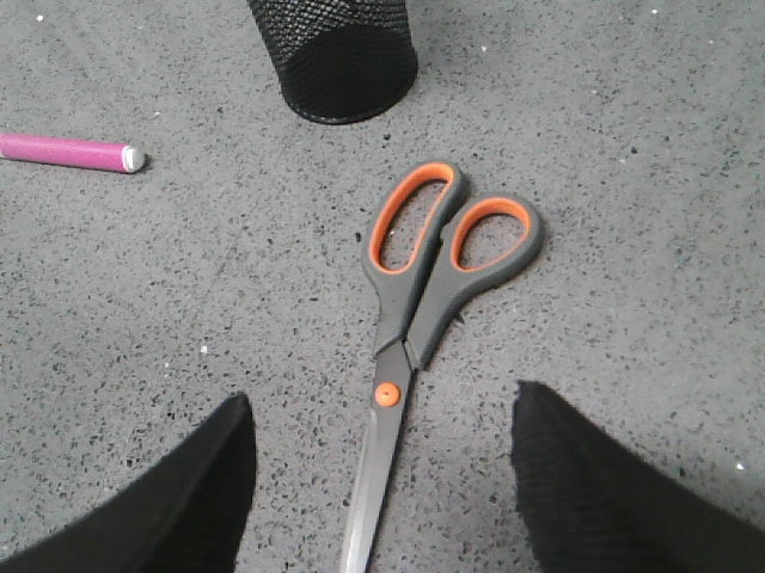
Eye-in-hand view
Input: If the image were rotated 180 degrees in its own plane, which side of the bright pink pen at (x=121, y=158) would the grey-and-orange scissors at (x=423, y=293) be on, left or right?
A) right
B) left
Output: B
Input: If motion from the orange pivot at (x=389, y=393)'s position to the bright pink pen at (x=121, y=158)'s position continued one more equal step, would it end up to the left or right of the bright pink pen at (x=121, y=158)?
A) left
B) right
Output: A
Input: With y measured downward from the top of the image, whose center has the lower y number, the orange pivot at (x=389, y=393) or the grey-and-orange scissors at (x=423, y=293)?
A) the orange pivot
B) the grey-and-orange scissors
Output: B
